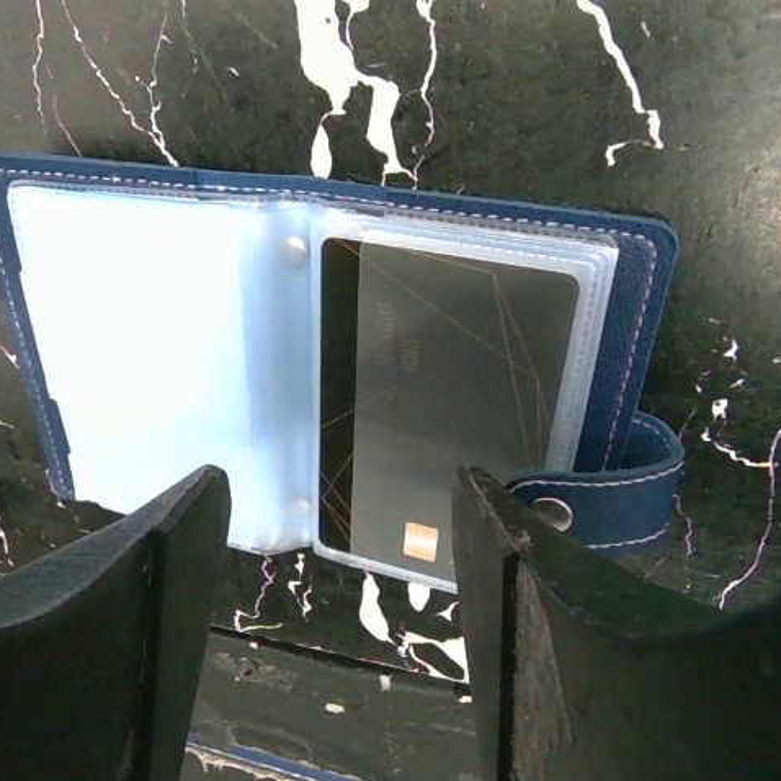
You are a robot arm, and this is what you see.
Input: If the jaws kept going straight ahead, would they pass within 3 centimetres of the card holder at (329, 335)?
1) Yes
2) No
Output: 1
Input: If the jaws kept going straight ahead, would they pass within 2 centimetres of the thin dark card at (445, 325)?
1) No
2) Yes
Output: 1
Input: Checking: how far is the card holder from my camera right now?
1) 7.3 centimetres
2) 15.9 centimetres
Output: 2
